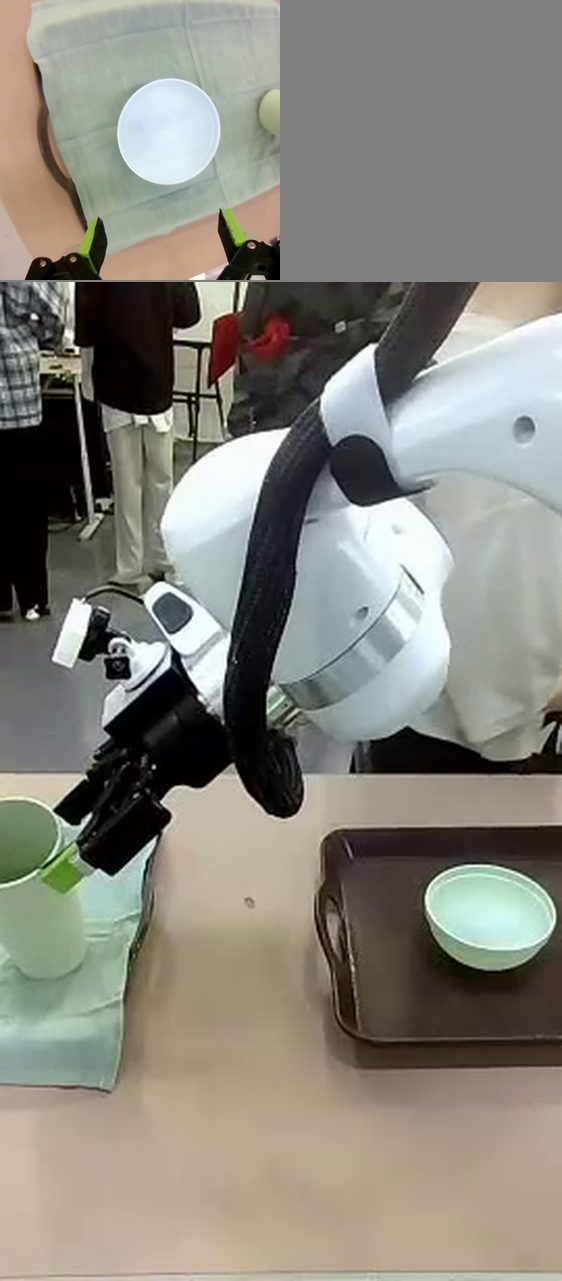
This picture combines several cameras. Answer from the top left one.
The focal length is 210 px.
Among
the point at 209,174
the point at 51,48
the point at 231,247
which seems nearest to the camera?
the point at 231,247

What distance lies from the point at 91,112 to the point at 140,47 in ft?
0.338

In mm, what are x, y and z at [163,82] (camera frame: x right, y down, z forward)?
(27, -69, 246)

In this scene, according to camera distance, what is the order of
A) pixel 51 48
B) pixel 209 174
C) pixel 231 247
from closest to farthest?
pixel 231 247, pixel 51 48, pixel 209 174

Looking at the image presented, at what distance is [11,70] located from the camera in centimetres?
21.9

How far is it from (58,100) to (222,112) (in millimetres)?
227

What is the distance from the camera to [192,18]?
0.257 meters

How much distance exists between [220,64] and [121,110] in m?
0.162

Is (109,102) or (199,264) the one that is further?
(199,264)

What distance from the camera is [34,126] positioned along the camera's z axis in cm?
24.0

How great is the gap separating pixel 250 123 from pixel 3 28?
390mm

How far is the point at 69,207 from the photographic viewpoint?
0.268 m

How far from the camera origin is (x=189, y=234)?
337 millimetres

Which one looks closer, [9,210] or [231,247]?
[231,247]

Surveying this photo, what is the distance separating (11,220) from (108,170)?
0.161 meters

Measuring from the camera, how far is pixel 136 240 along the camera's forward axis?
0.307 m

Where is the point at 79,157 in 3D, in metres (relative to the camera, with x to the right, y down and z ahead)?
(-0.076, 0.021, 0.259)

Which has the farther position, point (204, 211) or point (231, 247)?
point (204, 211)

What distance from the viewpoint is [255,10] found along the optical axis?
28.6cm

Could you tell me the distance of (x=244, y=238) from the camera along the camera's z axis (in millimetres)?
98

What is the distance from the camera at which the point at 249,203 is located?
36.8cm

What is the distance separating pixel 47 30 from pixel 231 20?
266mm

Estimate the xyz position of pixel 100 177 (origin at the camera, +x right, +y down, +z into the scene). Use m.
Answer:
(-0.052, 0.048, 0.267)
